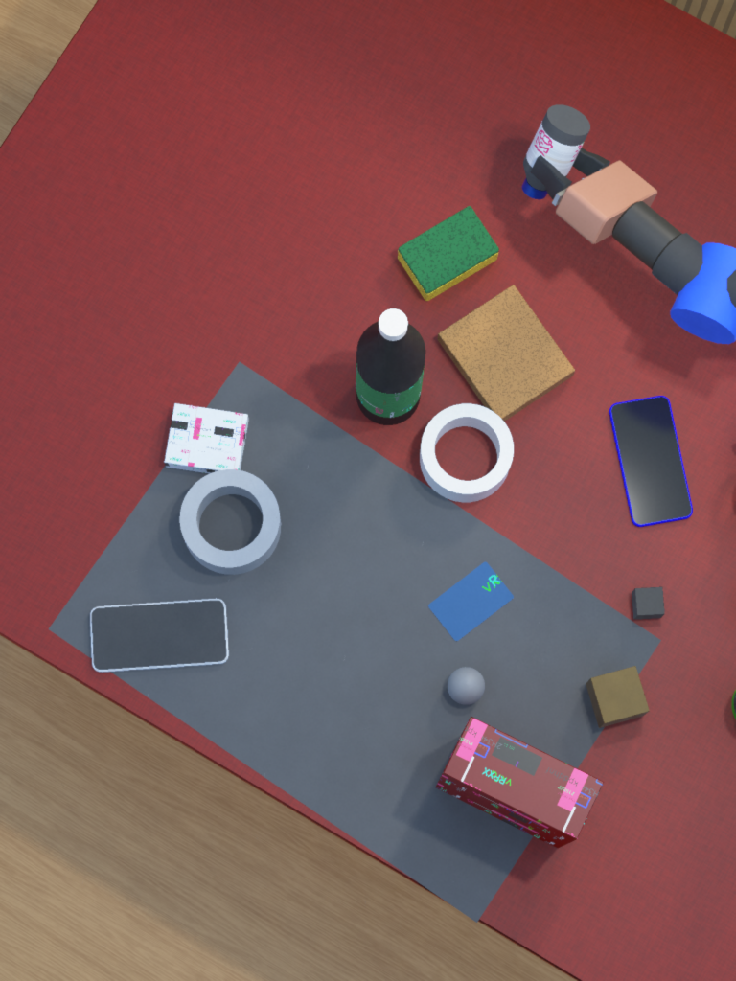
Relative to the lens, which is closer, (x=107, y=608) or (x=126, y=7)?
(x=107, y=608)

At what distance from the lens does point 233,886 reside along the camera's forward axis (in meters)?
3.184

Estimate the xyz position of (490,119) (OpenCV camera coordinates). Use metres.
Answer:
(0.148, -0.451, 2.633)

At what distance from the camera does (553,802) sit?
7.394 ft

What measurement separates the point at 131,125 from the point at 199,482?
0.465 metres

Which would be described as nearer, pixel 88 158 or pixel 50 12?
pixel 88 158

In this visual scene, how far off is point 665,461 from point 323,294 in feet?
1.478

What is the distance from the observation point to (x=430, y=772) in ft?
8.104

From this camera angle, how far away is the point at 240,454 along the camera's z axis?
8.257 ft

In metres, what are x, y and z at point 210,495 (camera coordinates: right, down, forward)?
(-0.182, 0.006, 2.501)

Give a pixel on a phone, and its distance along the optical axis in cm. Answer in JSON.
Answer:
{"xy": [651, 461], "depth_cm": 253.9}

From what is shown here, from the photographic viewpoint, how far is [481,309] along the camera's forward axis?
100.60 inches

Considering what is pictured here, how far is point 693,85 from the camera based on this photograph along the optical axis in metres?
2.644

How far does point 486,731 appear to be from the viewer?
2.268m

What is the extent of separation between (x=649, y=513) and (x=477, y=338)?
28.7cm

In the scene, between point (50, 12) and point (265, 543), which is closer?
point (265, 543)

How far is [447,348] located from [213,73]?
1.479ft

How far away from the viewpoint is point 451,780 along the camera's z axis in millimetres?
2288
